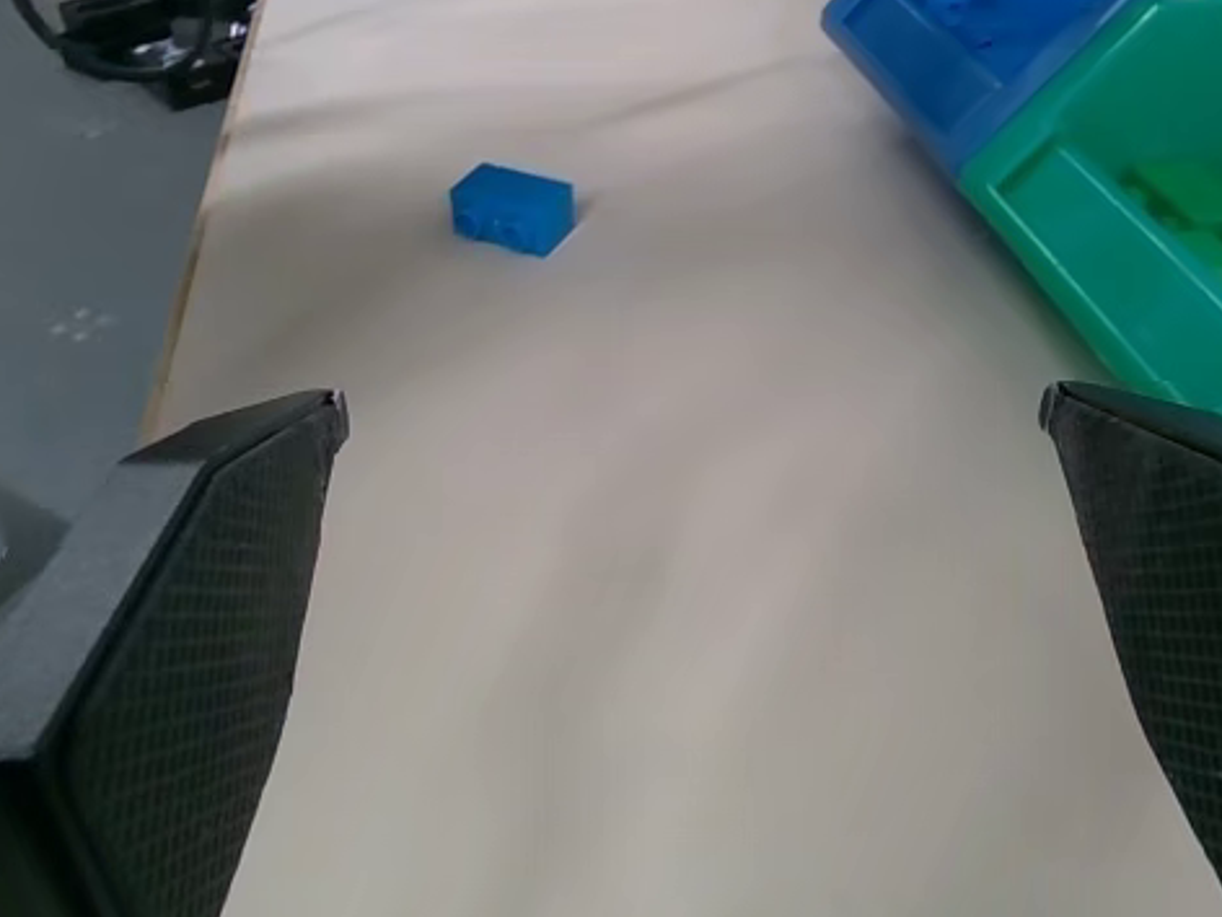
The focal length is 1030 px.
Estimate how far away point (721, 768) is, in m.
0.176
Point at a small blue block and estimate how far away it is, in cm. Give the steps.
Position in the image: (506, 208)
Edges: (450, 194), (573, 225)
Size in the image = sqrt((573 - 450)^2 + (225 - 194)^2) = 127 px
Actual size: about 3.7 cm
Distance from the camera = focal length * actual size / size in the image = 1030 * 3.7 / 127 = 30.0 cm
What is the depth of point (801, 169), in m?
0.342
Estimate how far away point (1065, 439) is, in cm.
10.0
